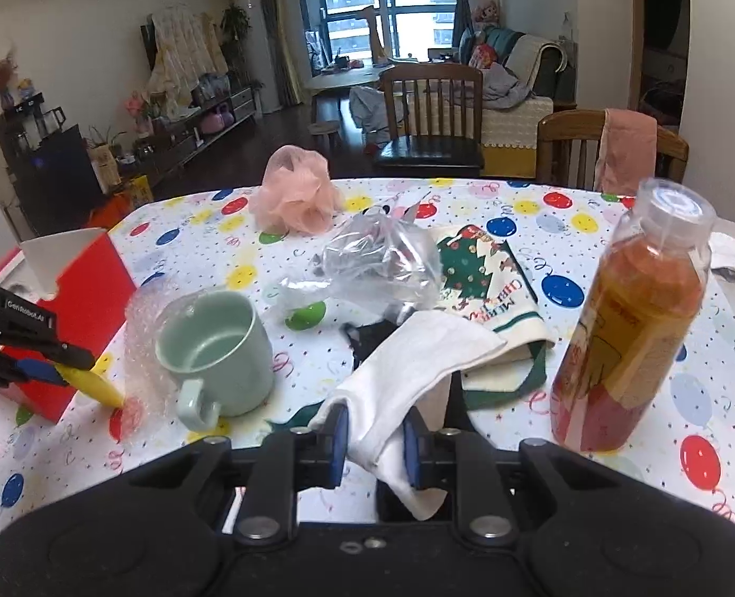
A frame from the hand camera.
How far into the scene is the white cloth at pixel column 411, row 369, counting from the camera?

0.136 m.

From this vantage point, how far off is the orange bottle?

0.163 m.

